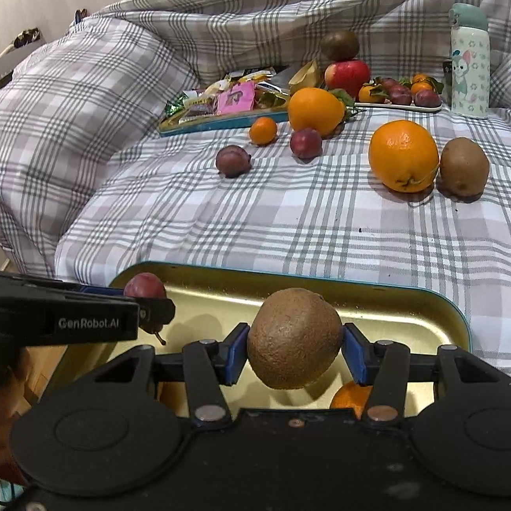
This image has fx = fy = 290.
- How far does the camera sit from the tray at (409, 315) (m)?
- The distance between the lens and the tray at (409, 315) is 0.199 meters.
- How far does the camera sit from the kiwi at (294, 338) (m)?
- The distance between the lens and the kiwi at (294, 338) is 0.116 meters.
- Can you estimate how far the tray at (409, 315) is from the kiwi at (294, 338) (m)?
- A straight line from the kiwi at (294, 338) to the tray at (409, 315) would be 0.117 meters long.
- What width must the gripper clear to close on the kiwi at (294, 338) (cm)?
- Edge to edge, the kiwi at (294, 338) spans 4.0 centimeters.
